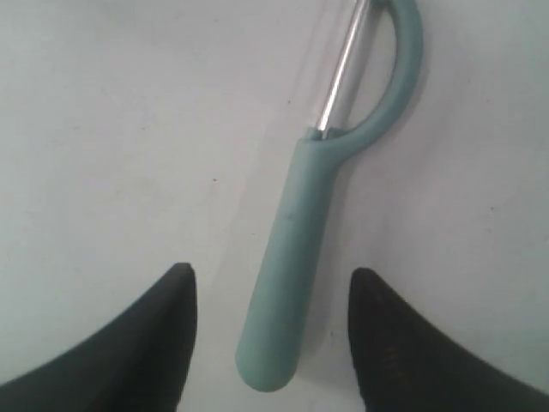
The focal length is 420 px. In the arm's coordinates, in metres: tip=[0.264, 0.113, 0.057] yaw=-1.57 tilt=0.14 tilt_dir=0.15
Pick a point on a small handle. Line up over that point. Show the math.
Small handle: at (268, 352)
Spot straight below the gripper: (272, 249)
Gap right in the picture ≈ -0.001 m
Gap up in the picture ≈ -0.037 m
Picture right, in the arm's axes = (cos(yaw), sin(yaw)) = (cos(-1.57), sin(-1.57)) = (0.001, -1.000)
Picture up, in the arm's axes = (-sin(yaw), cos(yaw)) = (1.000, 0.001)
Move = gap right · picture right + gap up · picture up = -0.001 · (0.001, -1.000) + (-0.037) · (1.000, 0.001) = (-0.037, 0.001) m
New position = tip + move = (0.264, 0.113) + (-0.037, 0.001) = (0.227, 0.114) m
Length of the move = √((-0.037)² + 0.001²) = 0.037 m
Already lined up (within 0.02 m)? 0.037 ≥ 0.02, so no
